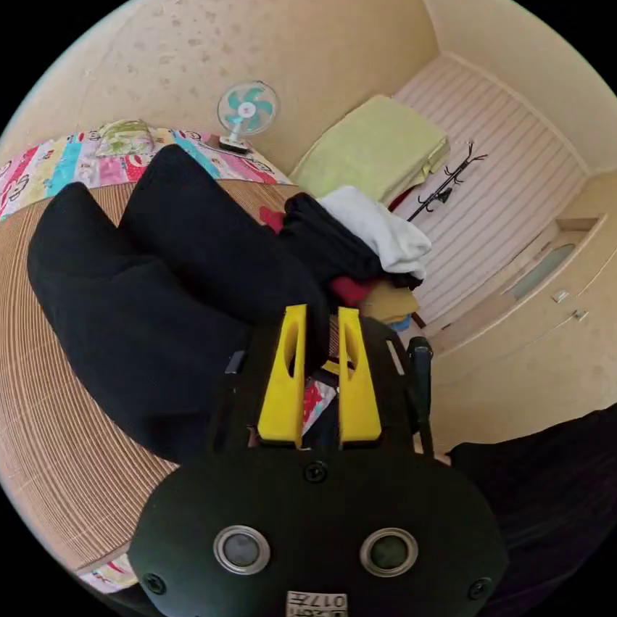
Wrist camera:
Taking pixel (336, 166) as the closer one, how much farther is pixel (457, 291)?
About 0.3 m
which is deeper pixel (468, 312) or pixel (391, 176)
Pixel (468, 312)
Camera distance of pixel (324, 146)?
About 1.8 m
From this vantage point, how far off is pixel (491, 227)?
About 1.6 m
